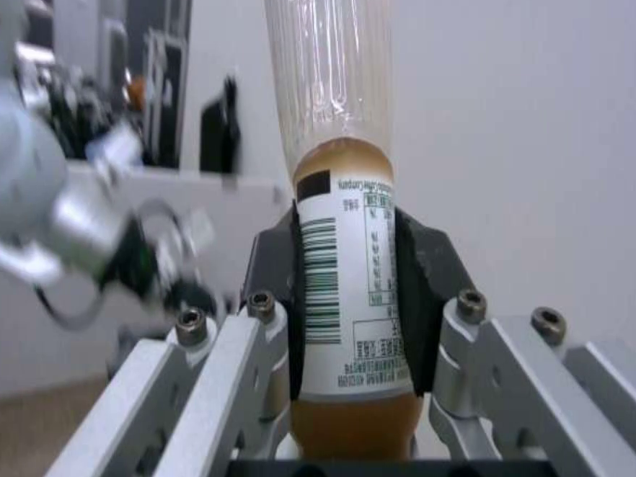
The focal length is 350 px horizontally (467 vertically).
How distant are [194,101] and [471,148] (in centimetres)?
163.7

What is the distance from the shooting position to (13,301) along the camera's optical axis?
757 mm

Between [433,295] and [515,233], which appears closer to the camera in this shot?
[433,295]

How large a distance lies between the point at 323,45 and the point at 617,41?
0.52 metres

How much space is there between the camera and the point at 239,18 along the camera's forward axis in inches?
54.21

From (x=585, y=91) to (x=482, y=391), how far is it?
1.775 ft

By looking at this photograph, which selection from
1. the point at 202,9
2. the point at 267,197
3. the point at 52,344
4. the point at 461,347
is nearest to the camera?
the point at 461,347

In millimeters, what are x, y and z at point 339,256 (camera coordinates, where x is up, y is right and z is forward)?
(-4, 7, 109)

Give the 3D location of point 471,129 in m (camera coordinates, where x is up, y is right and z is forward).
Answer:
(0.142, 0.265, 0.607)

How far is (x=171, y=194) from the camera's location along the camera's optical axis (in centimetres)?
89.8

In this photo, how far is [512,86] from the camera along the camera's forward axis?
0.55m

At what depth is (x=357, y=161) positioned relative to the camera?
11.6 centimetres

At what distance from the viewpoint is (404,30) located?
720mm

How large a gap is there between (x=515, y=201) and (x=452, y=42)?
0.25m

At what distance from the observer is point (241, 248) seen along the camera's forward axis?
41.44 inches

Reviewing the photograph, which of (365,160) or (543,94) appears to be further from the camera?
(543,94)

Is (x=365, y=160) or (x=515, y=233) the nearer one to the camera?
(x=365, y=160)

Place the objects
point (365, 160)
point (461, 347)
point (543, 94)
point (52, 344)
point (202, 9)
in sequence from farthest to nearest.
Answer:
point (202, 9), point (52, 344), point (543, 94), point (365, 160), point (461, 347)

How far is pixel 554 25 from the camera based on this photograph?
503 mm

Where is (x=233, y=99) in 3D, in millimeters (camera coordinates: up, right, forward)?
(423, -343, 1418)

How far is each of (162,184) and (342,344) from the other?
34.30 inches

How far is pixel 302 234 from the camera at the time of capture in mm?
116

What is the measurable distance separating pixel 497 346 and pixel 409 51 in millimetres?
725
